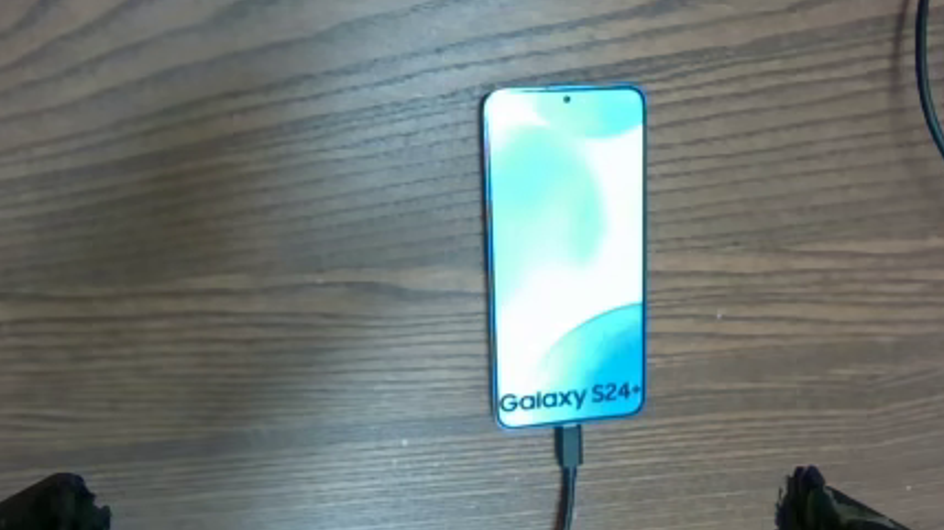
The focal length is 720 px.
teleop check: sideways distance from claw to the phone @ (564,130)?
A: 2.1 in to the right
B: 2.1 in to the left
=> A
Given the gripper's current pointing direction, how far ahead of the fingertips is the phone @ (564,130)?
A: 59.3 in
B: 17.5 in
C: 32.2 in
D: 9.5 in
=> D
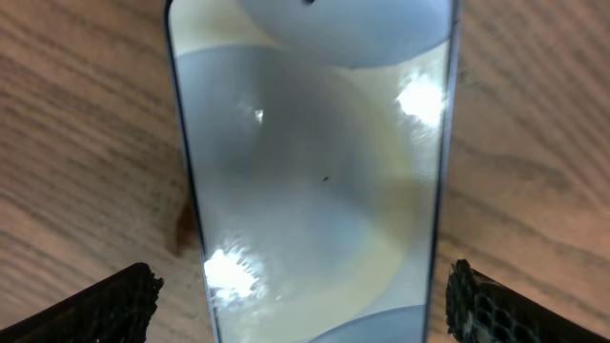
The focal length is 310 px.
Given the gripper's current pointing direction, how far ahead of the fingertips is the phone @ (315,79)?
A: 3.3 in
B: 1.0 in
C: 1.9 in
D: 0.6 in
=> D
